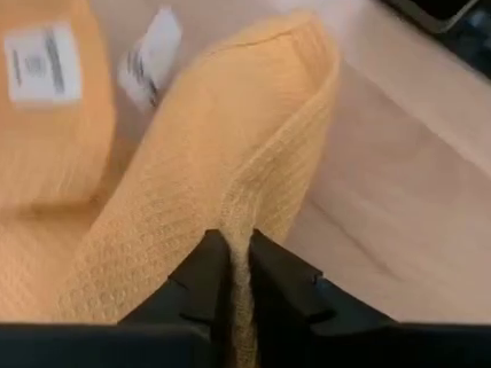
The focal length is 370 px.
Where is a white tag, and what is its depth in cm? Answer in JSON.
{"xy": [145, 68], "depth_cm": 18.0}
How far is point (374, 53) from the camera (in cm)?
18.8
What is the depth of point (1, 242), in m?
0.13
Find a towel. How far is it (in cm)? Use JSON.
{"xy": [9, 222], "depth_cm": 13.2}
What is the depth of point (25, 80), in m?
0.13
